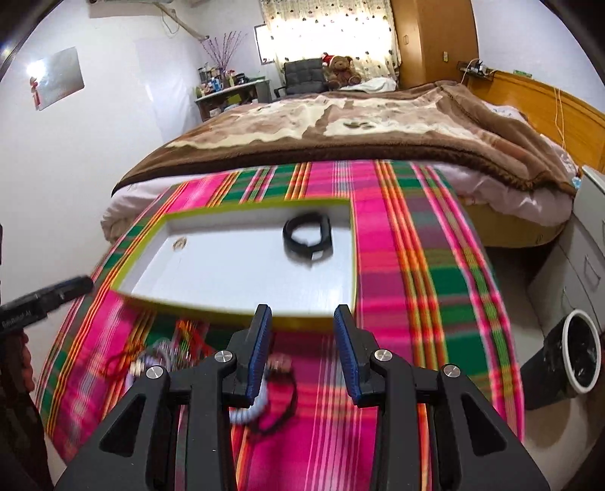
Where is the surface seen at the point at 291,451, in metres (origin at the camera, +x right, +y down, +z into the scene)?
(-0.006, 0.134, 0.115)

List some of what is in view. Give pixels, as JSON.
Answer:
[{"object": "black band", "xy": [306, 239]}, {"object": "gold ring", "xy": [180, 243]}, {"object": "black bin", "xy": [577, 351]}]

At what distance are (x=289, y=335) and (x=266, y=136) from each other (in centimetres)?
78.8

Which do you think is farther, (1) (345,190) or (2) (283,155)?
(2) (283,155)

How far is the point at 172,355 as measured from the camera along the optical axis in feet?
0.53

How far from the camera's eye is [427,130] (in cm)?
67.0

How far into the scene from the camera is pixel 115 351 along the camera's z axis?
183 millimetres

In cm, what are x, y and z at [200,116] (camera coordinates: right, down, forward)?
(-109.8, -149.1, 204.9)

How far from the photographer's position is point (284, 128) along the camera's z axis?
2.713ft

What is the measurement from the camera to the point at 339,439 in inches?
4.64

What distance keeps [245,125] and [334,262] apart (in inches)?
38.78

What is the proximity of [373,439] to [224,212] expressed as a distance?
0.29 m

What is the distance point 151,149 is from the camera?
1.49 m

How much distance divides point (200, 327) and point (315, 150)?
0.46 meters

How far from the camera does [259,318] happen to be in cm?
10.2

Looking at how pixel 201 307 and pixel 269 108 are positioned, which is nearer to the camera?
pixel 201 307

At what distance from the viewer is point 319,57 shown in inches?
71.56

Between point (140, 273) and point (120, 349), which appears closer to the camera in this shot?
point (120, 349)
